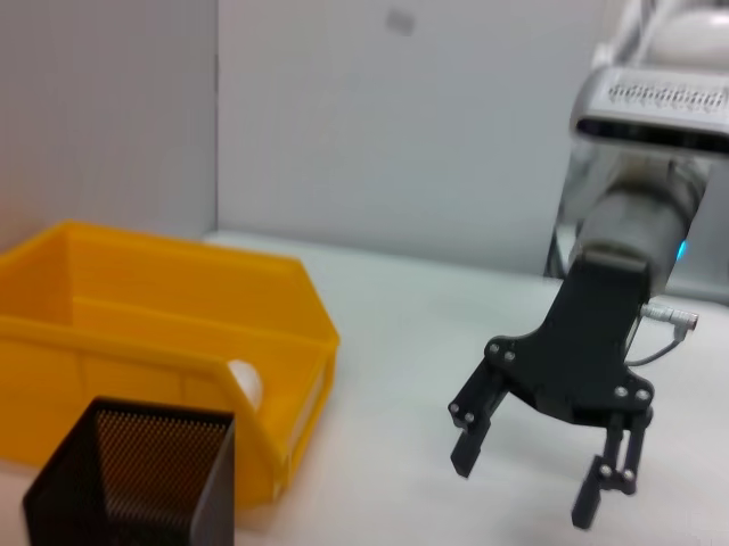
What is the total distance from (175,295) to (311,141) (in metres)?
0.340

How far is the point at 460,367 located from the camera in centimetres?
60.1

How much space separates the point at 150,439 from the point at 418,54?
53.1 centimetres

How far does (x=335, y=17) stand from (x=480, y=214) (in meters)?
0.271

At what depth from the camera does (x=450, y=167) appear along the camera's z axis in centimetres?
79.0

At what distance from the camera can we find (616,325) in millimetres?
370

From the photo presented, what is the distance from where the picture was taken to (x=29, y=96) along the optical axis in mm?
474

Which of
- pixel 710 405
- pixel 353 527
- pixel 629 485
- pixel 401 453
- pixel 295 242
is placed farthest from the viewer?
pixel 295 242

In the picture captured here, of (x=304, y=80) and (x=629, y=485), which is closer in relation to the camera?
(x=629, y=485)

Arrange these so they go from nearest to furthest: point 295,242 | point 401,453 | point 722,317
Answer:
point 401,453, point 722,317, point 295,242

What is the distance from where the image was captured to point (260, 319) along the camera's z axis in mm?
508

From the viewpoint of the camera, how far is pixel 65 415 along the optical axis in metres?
0.420

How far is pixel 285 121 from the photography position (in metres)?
0.791

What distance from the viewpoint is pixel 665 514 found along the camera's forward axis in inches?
18.09

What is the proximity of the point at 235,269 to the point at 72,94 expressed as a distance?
18.2 cm

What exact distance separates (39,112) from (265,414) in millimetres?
268

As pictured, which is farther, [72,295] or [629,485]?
[72,295]

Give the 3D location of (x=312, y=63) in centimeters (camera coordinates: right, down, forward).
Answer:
(-4.8, -23.3, 76.0)

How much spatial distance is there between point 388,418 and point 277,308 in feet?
0.398

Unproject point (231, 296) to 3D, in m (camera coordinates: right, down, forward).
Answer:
(-0.091, 0.015, 0.505)

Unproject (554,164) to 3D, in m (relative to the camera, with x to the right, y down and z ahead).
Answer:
(0.220, -0.125, 0.775)

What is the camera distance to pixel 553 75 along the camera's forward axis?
73.5 cm
